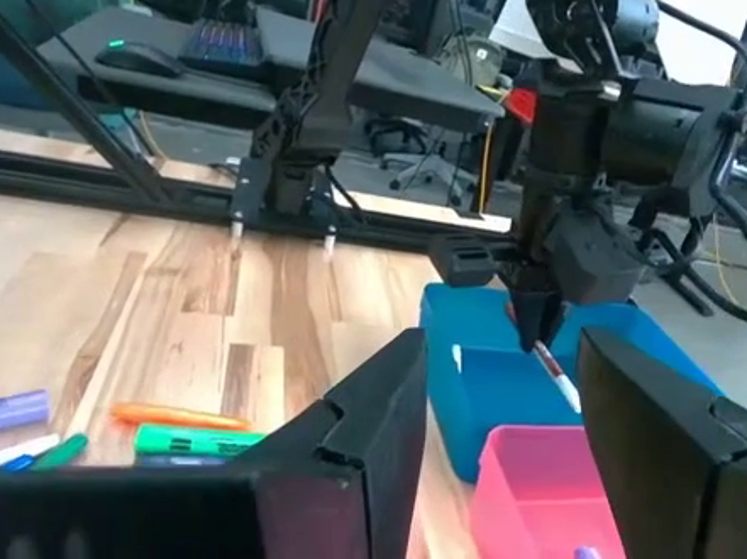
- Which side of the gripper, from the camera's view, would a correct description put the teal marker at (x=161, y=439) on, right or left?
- Left
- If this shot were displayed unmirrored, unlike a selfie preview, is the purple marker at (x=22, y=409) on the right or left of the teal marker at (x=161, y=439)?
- Left
